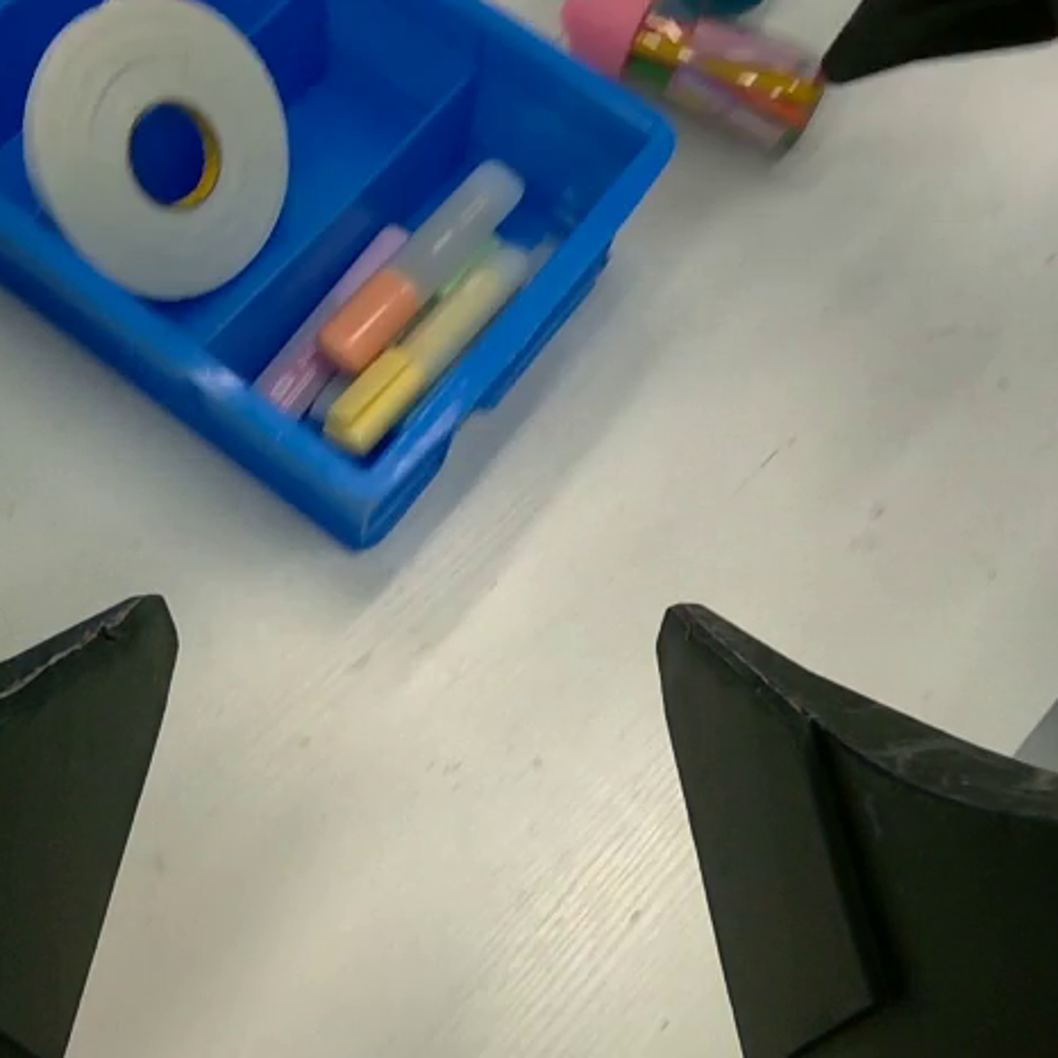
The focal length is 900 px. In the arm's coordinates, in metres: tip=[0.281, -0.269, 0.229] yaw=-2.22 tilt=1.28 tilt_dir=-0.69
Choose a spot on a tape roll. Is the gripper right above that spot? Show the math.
Tape roll: pixel (157, 144)
Going straight down, the gripper lands at: (363, 769)
Gap right in the image ≈ -0.094 m
Gap up in the image ≈ 0.229 m
Image right, in the arm's axes = (cos(yaw), sin(yaw)) = (cos(-2.22), sin(-2.22)) = (-0.605, -0.797)
Image up, in the arm's axes = (-sin(yaw), cos(yaw)) = (0.797, -0.605)
Move = gap right · image right + gap up · image up = -0.094 · (-0.605, -0.797) + 0.229 · (0.797, -0.605) = (0.239, -0.064) m
Target = tip + move = (0.281, -0.269) + (0.239, -0.064) = (0.520, -0.333) m
Length of the move = √(0.239² + (-0.064)²) = 0.247 m
Lined up (within 0.02 m)? 0.247 ≥ 0.02, so no
